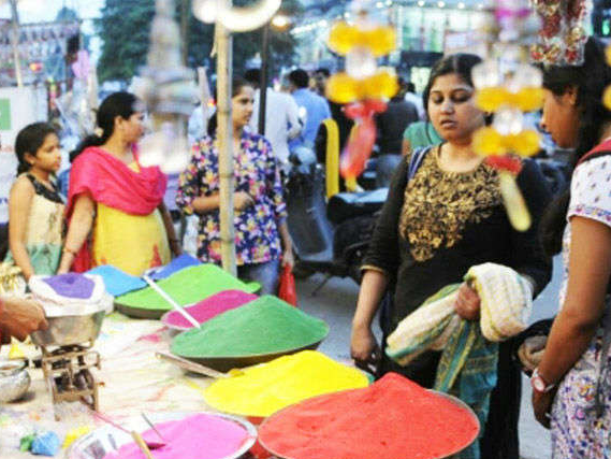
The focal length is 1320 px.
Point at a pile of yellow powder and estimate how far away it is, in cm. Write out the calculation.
Pixel: (281, 383)
Opposite edges: (206, 400), (361, 372)
Apparent size = √((361 − 206)² + (400 − 372)²) = 158 px
Physical size ≈ 35.2 cm
Depth = focal length × physical size ÷ apparent size = 1320 × 35.2 ÷ 158 = 294.1 cm
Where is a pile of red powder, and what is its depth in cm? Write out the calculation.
Pixel: (372, 427)
Opposite edges: (260, 433), (477, 420)
Apparent size = √((477 − 260)² + (433 − 420)²) = 217 px
Physical size ≈ 42.3 cm
Depth = focal length × physical size ÷ apparent size = 1320 × 42.3 ÷ 217 = 257.3 cm
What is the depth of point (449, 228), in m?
3.155
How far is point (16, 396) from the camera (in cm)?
298.9
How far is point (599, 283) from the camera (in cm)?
262.4
